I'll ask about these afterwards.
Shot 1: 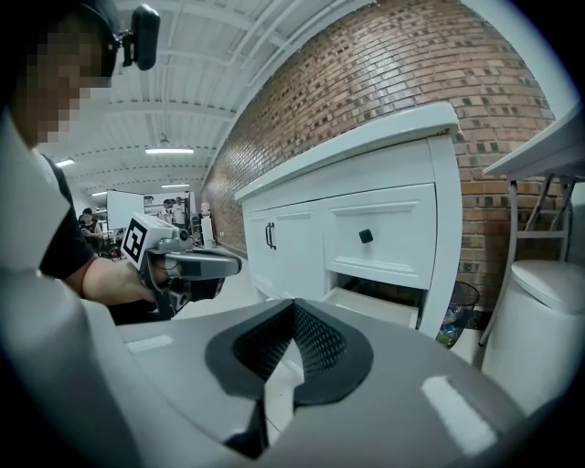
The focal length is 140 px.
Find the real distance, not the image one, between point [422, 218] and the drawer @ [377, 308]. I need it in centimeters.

27.4 cm

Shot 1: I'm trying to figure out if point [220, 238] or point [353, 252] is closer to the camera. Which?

Point [353, 252]

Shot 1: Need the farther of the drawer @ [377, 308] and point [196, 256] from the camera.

The drawer @ [377, 308]

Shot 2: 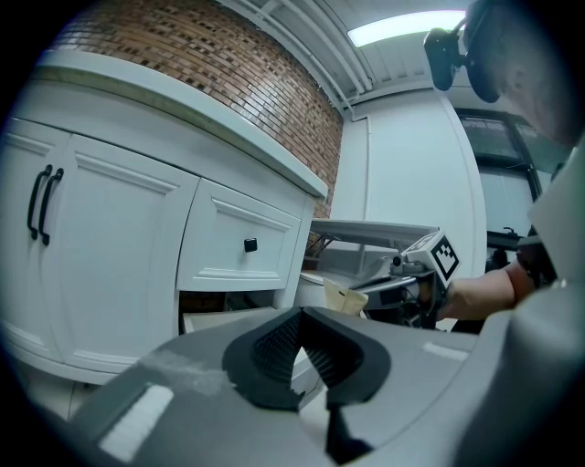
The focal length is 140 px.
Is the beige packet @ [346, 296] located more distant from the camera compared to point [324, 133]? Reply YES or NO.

NO

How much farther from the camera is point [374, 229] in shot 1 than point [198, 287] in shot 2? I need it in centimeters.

6.1 cm

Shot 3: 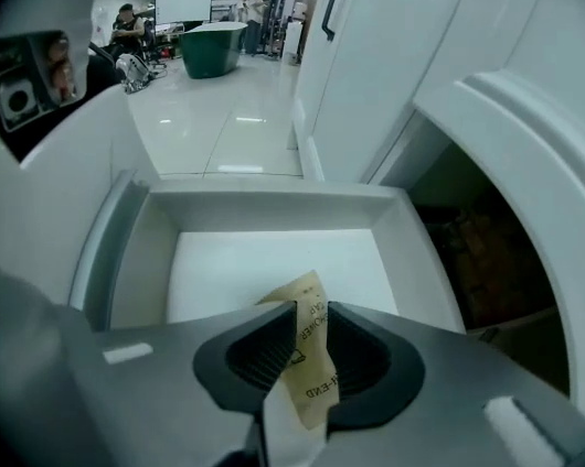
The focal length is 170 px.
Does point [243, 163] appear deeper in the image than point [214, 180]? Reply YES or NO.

YES

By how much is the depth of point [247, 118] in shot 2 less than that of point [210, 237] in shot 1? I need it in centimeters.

315.0 cm

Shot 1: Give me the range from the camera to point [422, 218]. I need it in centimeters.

21.0 cm

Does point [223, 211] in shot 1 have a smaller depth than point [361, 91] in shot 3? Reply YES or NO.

NO

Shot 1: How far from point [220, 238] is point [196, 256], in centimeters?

407.8 cm

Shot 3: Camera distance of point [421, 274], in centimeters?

11.4 cm

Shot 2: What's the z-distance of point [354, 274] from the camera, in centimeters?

94.2 cm

